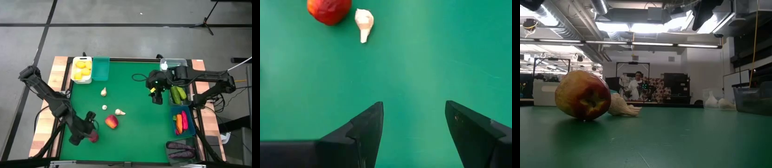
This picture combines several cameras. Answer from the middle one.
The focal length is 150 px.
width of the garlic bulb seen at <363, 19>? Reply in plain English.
roughly 3.2 cm
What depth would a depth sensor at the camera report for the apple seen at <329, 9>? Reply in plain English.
About 29.5 cm from the camera.
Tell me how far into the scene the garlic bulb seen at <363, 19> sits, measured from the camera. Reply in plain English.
I'd estimate 31.6 cm.
